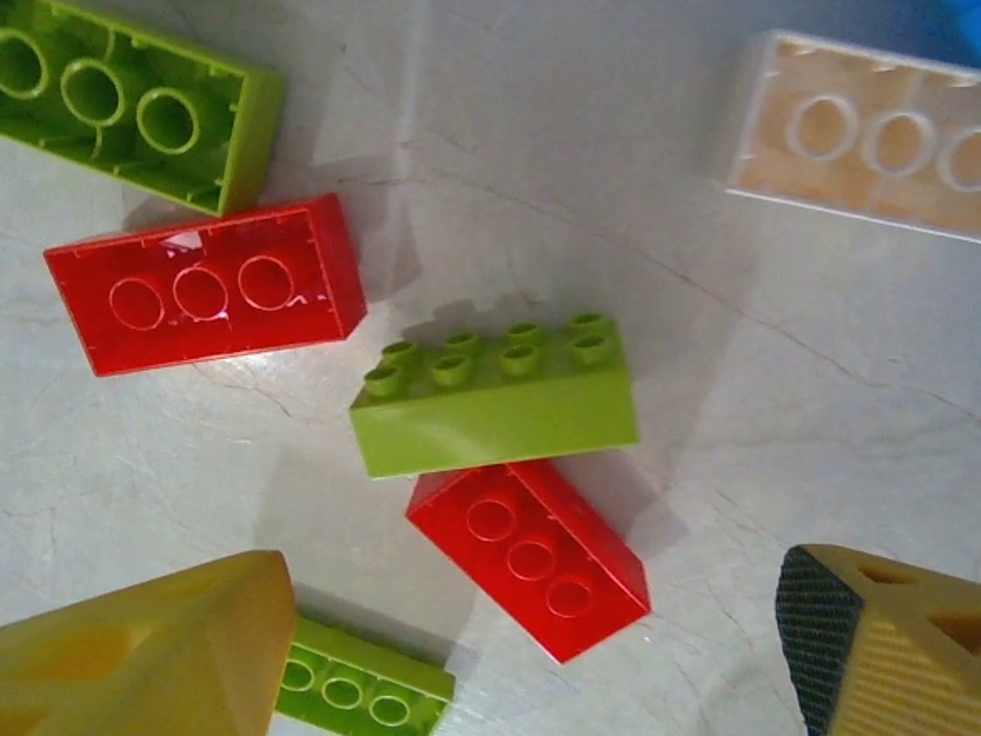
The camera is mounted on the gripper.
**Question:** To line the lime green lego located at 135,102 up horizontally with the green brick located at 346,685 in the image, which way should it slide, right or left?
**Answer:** Right

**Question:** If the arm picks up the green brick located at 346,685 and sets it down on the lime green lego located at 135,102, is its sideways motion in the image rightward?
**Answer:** No

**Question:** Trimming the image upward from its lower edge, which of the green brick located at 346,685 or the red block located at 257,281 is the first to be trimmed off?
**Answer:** The green brick

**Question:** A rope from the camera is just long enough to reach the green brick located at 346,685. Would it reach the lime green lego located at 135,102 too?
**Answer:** Yes

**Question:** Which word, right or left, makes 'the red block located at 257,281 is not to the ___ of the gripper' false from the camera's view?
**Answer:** Left

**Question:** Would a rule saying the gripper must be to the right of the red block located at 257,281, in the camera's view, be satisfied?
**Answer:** Yes

